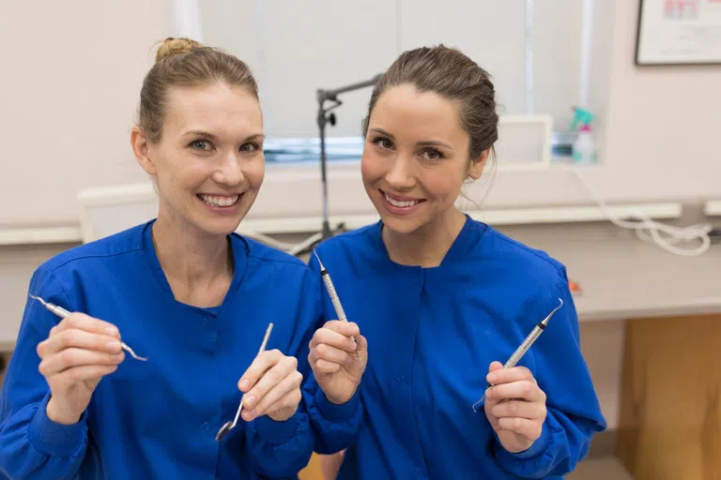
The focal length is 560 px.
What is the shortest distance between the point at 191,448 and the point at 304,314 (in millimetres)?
313

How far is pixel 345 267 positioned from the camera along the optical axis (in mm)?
1175

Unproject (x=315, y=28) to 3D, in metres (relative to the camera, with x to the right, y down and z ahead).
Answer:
(-0.17, -0.82, 2.15)

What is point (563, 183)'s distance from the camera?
2.13m

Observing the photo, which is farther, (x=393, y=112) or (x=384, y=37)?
(x=384, y=37)

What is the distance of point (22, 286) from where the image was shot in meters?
1.77

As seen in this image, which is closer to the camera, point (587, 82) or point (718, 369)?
point (718, 369)

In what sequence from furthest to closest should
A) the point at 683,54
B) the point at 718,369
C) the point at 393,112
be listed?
the point at 683,54, the point at 718,369, the point at 393,112

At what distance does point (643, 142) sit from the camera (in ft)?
6.95

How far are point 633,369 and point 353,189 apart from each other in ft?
4.31

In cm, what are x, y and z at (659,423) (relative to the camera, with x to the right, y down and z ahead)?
(109, 67, 203)

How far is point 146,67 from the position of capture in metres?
1.92

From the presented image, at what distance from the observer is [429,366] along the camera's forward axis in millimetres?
1071

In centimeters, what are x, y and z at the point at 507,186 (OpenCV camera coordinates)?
(56, -21, 213)

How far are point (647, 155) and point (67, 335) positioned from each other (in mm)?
2088

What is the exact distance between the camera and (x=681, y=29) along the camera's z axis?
2.02 metres

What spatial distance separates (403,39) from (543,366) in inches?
59.9

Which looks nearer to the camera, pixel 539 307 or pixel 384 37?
pixel 539 307

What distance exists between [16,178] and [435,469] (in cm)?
176

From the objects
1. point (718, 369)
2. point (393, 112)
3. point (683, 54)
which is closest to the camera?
point (393, 112)

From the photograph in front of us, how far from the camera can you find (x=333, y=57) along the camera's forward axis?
7.16ft

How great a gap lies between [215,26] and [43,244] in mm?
1025

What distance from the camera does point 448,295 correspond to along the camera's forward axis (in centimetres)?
111
